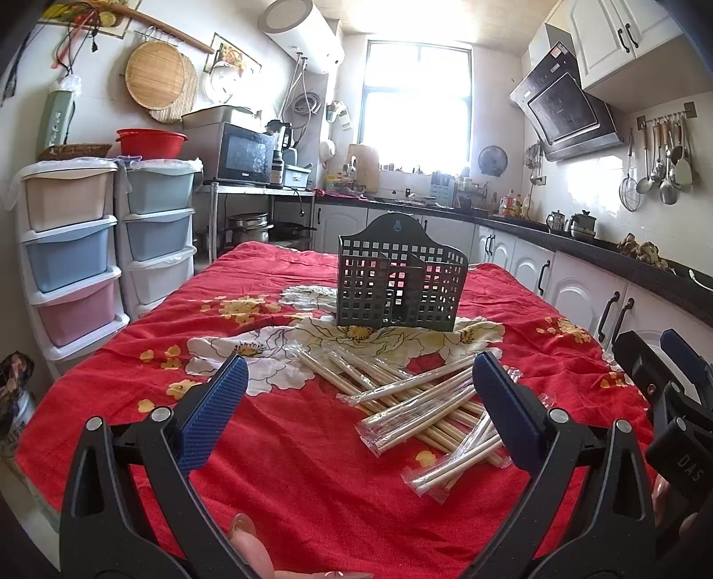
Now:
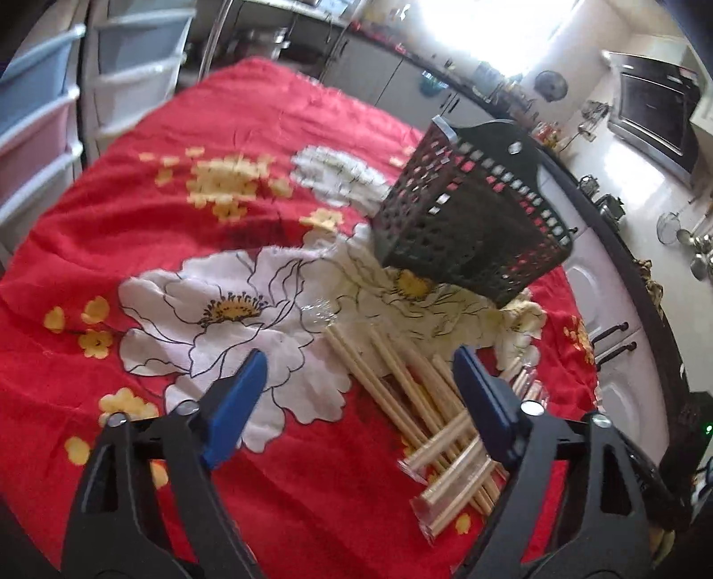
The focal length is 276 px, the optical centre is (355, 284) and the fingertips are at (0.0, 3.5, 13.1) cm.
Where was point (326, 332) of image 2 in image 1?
[300, 356]
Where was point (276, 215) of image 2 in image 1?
[270, 317]
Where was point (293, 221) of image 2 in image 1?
[279, 317]
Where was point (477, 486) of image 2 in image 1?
[426, 424]
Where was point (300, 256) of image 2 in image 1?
[283, 328]
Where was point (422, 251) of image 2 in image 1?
[358, 312]
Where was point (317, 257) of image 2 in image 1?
[293, 328]
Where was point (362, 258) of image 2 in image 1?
[322, 325]
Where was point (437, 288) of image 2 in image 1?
[378, 330]
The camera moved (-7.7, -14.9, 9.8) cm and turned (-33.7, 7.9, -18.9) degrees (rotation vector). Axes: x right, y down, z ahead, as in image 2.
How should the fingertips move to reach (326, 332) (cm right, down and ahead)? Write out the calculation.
In image 1: (300, 356)
Lens distortion: small
Without the rotation = (300, 356) rotated by (33.7, -7.9, 18.9) degrees = (261, 159)
Shift in y = 159 - 332 = -173 px
Pixels from centre = 159 - 284 = -125 px
Depth = (focal length * move down - pixels from centre * move ahead) / shift = (276 * (-14.9) - (-125) * 9.8) / (-173) = (-4112.4 - (-1225)) / (-173) = -2887.4 / (-173) = 16.7 cm
Right of the camera = (x - centre x) * depth / focal length = (326 - 355) * 16.7 / 276 = -1.8 cm
Down from the camera = (y - centre y) * depth / focal length = (332 - 284) * 16.7 / 276 = 2.9 cm
Offset = (right, down, depth) - fingertips = (-1.8, 2.9, 16.7) - (0.0, 3.5, 13.1) = (-1.8, -0.6, 3.6) cm
Is that point where the fingertips would close? no
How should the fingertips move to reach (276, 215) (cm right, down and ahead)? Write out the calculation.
In image 1: (270, 317)
Lens distortion: small
Without the rotation = (270, 317) rotated by (33.7, -7.9, 18.9) degrees = (232, 98)
Shift in y = 98 - 215 = -117 px
Pixels from centre = 98 - 284 = -186 px
Depth = (focal length * move down - pixels from centre * move ahead) / shift = (276 * (-14.9) - (-186) * 9.8) / (-117) = (-4112.4 - (-1822.8)) / (-117) = -2289.6 / (-117) = 19.6 cm
Right of the camera ≈ -5.9 cm
Down from the camera ≈ -5.1 cm
Offset = (right, down, depth) - fingertips = (-5.9, -5.1, 19.6) - (0.0, 3.5, 13.1) = (-5.9, -8.6, 6.5) cm
Is that point where the fingertips would close? no
